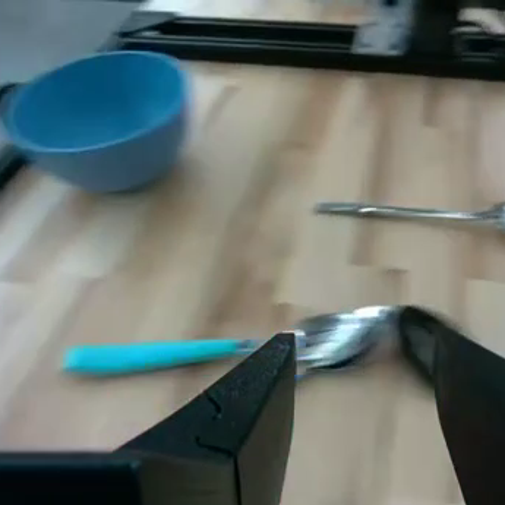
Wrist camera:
Gripper needs to face the teal-handled spoon at (166, 353). What's the shift across and up/down? Answer in mm.

left by 111 and down by 100

how far do I still have to push forward to be even with the teal-handled spoon at (166, 353)
Answer in mm. Digits only.

170

